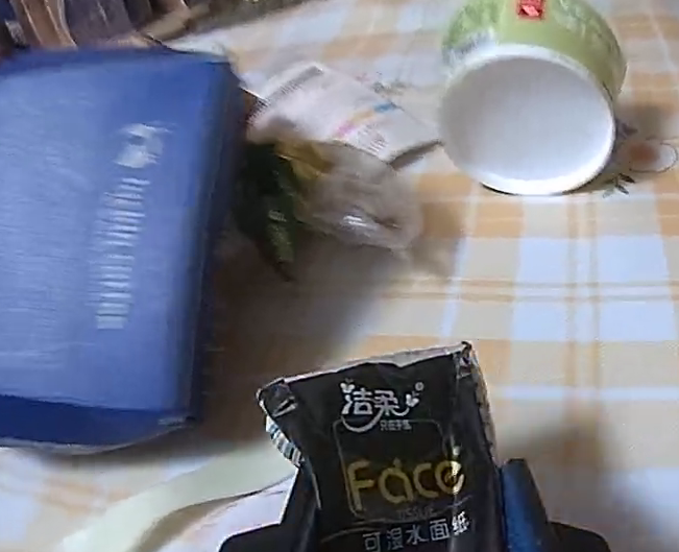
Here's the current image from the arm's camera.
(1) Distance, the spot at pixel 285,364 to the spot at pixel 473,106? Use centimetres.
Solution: 12.2 centimetres
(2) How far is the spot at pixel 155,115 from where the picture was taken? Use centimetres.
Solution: 19.5 centimetres
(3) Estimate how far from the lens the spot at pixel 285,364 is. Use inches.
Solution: 8.8 inches
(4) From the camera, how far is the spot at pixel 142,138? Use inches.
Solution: 7.7 inches
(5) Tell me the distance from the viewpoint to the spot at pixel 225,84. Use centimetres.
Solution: 19.6 centimetres
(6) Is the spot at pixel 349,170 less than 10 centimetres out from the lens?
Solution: no
